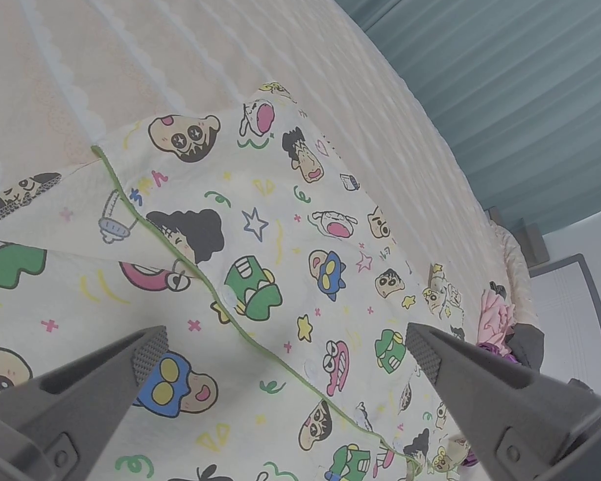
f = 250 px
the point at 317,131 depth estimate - 296 millimeters
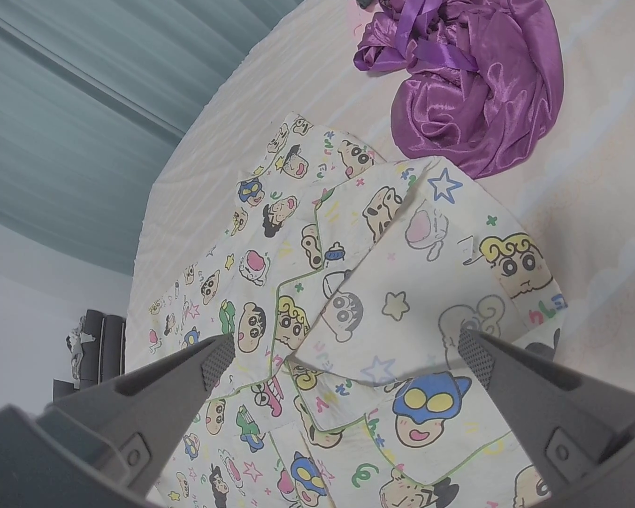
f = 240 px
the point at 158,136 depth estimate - 1253 millimeters
